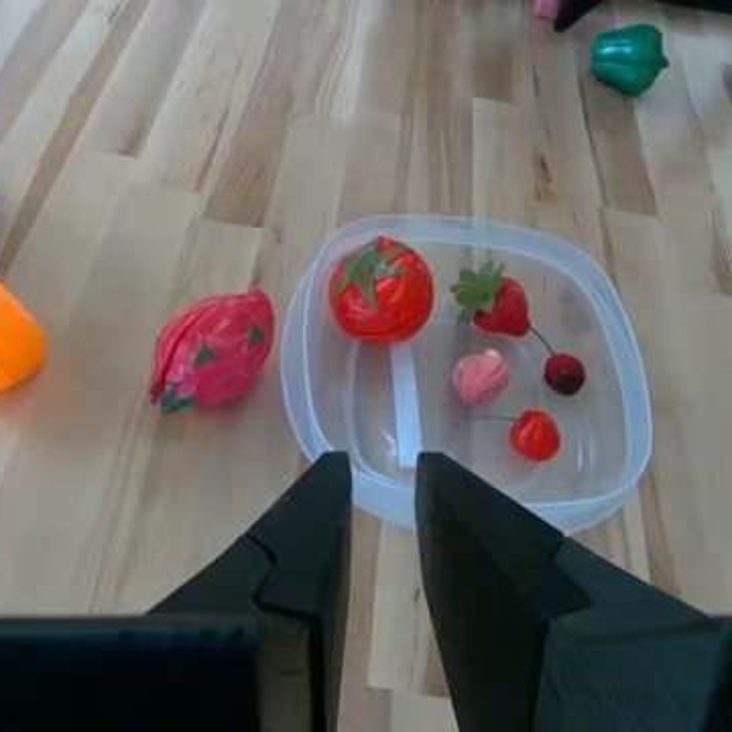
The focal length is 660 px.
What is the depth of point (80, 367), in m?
0.337
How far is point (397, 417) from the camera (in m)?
0.340
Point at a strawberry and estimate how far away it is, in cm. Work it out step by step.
Pixel: (489, 293)
Edge pixels: (482, 268), (498, 331)
Size in the image = sqrt((498 - 482)^2 + (331 - 268)^2) = 65 px
Real size: about 3.5 cm
Distance from the camera = focal length * real size / size in the image = 660 * 3.5 / 65 = 35.5 cm
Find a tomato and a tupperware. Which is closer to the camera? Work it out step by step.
Tomato: pixel (381, 281), depth: about 30.4 cm
Tupperware: pixel (377, 407), depth: about 34.4 cm
Compare the depths: 30.4 < 34.4
Closer: tomato
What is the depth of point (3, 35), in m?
0.477
